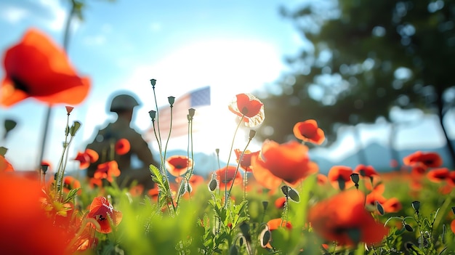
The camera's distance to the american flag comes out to 5.12 metres.
